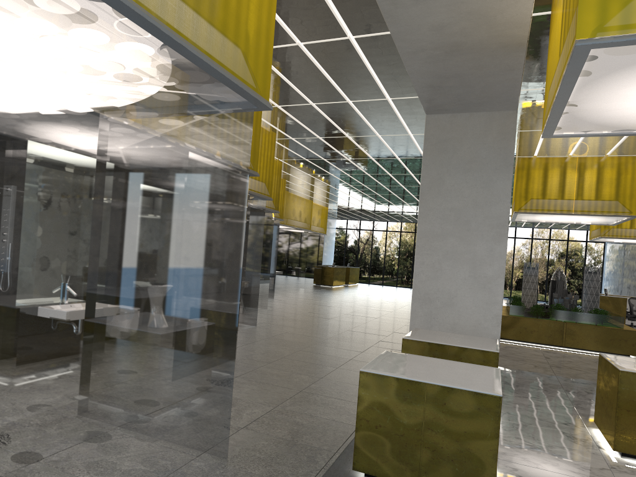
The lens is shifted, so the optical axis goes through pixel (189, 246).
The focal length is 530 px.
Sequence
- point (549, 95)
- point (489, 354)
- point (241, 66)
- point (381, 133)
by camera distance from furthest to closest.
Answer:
point (381, 133) > point (489, 354) > point (549, 95) > point (241, 66)

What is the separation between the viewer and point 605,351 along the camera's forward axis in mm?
15819

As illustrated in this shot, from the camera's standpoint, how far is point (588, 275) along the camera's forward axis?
715 inches

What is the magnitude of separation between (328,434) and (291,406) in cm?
115

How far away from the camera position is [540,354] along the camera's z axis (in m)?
14.9

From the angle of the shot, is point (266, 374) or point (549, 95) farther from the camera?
point (266, 374)

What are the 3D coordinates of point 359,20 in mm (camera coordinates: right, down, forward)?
(2599, -3421, 8032)

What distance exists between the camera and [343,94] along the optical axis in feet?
39.0

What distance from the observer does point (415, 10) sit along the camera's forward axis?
21.1ft

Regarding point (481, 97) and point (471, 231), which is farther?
point (471, 231)

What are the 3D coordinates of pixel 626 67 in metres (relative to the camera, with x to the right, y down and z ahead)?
(3.82, -1.56, 4.61)

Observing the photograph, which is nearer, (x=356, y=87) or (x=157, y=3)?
(x=157, y=3)

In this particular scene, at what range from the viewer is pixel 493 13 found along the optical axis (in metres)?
6.37

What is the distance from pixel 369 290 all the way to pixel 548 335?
72.9ft

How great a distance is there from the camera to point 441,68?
8.27 meters

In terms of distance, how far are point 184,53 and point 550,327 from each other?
1712 cm

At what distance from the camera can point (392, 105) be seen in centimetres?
1244

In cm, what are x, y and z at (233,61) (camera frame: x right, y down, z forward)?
(43, -175, 501)

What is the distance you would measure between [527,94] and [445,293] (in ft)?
14.4

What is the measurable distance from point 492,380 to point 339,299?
79.4ft

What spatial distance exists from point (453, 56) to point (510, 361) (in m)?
9.16

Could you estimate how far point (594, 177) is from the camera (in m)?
15.8

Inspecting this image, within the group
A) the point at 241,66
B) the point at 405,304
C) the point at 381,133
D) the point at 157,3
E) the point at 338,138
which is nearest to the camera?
the point at 157,3
